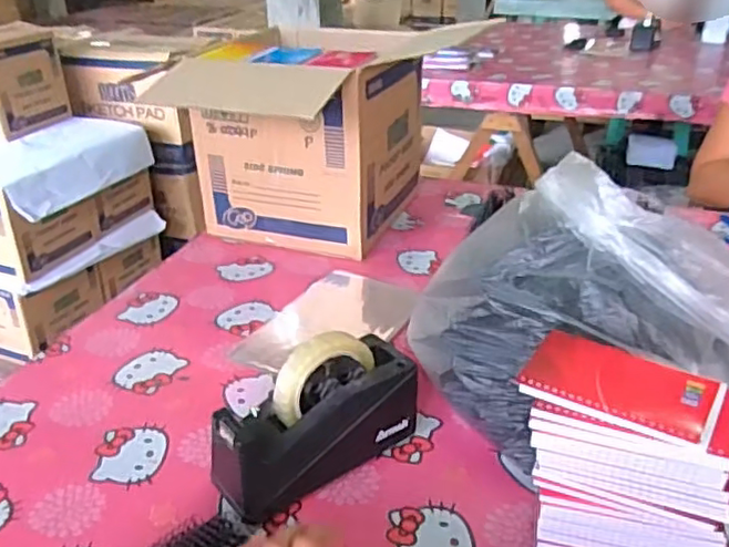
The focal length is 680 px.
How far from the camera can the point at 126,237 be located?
247.8 cm

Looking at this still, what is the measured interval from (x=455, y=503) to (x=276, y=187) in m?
0.61

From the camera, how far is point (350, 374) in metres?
0.67

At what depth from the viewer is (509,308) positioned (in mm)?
661

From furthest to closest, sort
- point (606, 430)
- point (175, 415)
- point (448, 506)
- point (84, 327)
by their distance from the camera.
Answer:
1. point (84, 327)
2. point (175, 415)
3. point (448, 506)
4. point (606, 430)

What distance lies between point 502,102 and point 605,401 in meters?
1.91

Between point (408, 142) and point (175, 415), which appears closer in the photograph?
point (175, 415)

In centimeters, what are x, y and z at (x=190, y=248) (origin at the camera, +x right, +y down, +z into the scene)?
(-29.8, -4.3, 116.5)

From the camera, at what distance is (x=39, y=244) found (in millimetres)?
2111

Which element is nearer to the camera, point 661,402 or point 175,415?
point 661,402

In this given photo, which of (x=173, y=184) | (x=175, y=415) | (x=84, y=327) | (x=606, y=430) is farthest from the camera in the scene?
(x=173, y=184)

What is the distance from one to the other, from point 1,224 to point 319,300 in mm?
1408

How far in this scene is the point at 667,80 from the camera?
2372 mm

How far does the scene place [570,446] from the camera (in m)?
0.51

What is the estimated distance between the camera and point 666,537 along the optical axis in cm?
52.4

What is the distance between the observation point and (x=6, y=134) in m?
2.40

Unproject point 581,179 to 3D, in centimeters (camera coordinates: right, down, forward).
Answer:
(21.3, -9.2, 66.9)

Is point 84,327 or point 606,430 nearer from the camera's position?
point 606,430

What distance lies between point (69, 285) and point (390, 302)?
1.55m

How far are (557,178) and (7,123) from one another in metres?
2.28

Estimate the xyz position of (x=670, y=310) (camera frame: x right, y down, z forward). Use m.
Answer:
(0.286, 0.035, 0.636)

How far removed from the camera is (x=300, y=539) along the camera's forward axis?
46.3cm

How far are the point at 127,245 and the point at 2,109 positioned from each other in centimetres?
63.0
